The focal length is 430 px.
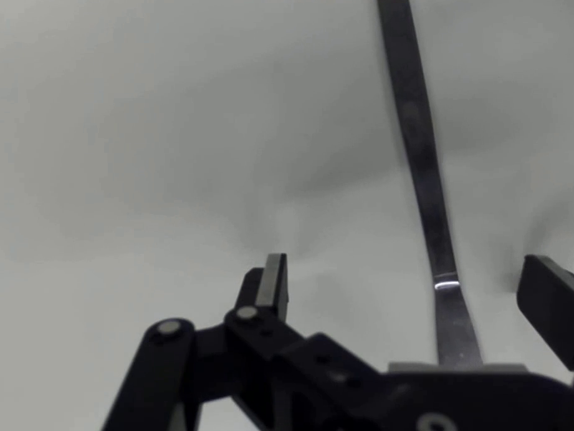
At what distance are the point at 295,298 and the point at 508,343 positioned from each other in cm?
8.5

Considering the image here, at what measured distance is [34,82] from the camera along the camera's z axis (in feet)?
0.583

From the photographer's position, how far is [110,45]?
17.0cm

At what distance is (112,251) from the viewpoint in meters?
0.182

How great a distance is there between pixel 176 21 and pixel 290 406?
0.142 m

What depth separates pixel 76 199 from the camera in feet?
0.596

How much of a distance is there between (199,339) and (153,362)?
0.060 ft

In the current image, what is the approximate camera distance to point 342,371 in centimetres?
8.6

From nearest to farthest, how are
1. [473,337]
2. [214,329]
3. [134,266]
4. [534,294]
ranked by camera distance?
1. [214,329]
2. [534,294]
3. [473,337]
4. [134,266]

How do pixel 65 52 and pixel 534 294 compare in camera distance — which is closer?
pixel 534 294

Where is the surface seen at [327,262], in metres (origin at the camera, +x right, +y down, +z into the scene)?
(0.016, 0.018, 0.167)

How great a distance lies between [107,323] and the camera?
0.614ft

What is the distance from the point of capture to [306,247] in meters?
0.168

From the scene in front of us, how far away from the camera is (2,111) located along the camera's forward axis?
18.2 cm

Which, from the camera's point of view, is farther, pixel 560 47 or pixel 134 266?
pixel 134 266

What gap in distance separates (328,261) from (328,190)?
0.092 ft

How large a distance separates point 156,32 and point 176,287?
100 millimetres

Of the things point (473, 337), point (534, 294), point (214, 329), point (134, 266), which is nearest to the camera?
point (214, 329)

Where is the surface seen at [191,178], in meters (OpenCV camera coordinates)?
(-0.037, -0.015, 0.172)

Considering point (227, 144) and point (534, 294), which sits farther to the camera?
point (227, 144)

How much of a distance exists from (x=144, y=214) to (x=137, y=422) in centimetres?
11.0

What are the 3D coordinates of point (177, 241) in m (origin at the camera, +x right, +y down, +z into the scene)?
(-0.044, 0.011, 0.177)

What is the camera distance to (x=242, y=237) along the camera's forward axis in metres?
0.172
